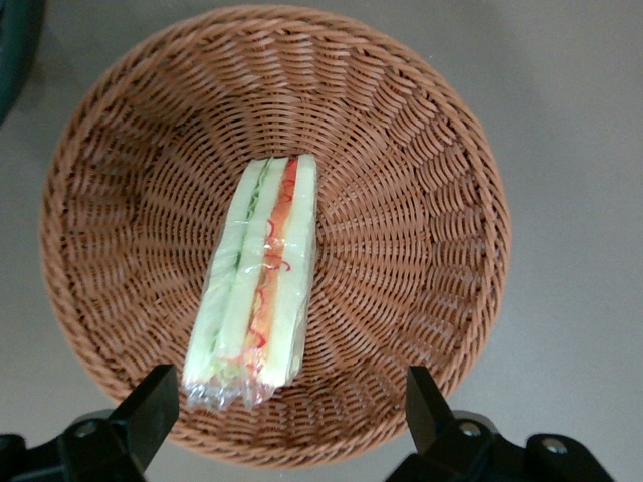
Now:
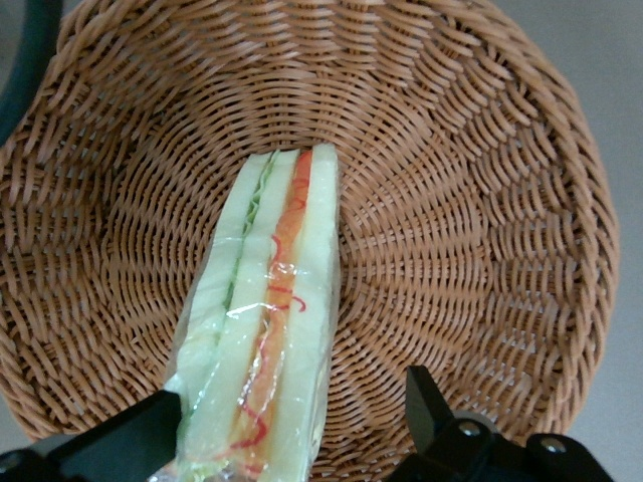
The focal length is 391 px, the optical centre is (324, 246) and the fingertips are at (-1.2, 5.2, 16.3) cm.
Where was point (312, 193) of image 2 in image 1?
[297, 190]
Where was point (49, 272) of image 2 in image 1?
[96, 246]
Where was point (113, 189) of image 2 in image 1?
[143, 183]
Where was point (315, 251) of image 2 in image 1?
[299, 231]
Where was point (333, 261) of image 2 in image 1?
[311, 239]
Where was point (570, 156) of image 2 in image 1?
[476, 168]
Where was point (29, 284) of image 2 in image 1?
[83, 255]
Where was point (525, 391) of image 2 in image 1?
[449, 336]
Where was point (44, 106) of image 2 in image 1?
[101, 123]
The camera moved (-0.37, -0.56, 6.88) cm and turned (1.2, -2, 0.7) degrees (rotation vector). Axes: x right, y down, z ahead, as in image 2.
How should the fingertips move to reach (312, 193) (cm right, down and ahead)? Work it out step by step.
Same point in image 1: (297, 190)
Lens distortion: small
With the camera's turn undone = (297, 190) rotated by (-1.2, 2, -0.7) degrees = (310, 199)
Parallax in y = 199 - 193 = 6 px, too small to triangulate
Estimated depth ~ 17.1 cm
Right of the camera = (x - centre x) * depth / focal length = (312 - 324) * 17.1 / 391 = -0.5 cm
Down from the camera = (y - centre y) * depth / focal length = (193 - 246) * 17.1 / 391 = -2.3 cm
Offset = (right, down, depth) - fingertips = (-0.5, -2.3, 17.1) - (-1.2, 5.2, 16.3) = (0.7, -7.5, 0.8) cm
Is that point where the fingertips would close? no
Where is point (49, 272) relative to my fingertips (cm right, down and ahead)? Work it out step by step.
Same point in image 1: (96, 246)
Lens distortion: small
With the camera's turn undone = (96, 246) rotated by (-1.2, 2, -0.7) degrees = (114, 257)
Parallax in x = 114 - 49 = 65 px
Pixels from centre = 114 - 324 = -210 px
Depth = (focal length * move right - pixels from centre * move ahead) / parallax = (391 * (-0.37) - (-210) * 6.88) / 65 = (-144.67 - (-1444.8)) / 65 = 1300.13 / 65 = 20.0 cm
Right of the camera ~ -14.2 cm
Down from the camera ~ 1.4 cm
Offset = (right, down, depth) - fingertips = (-14.2, 1.4, 20.0) - (-1.2, 5.2, 16.3) = (-13.0, -3.8, 3.7) cm
Is that point where the fingertips would close? no
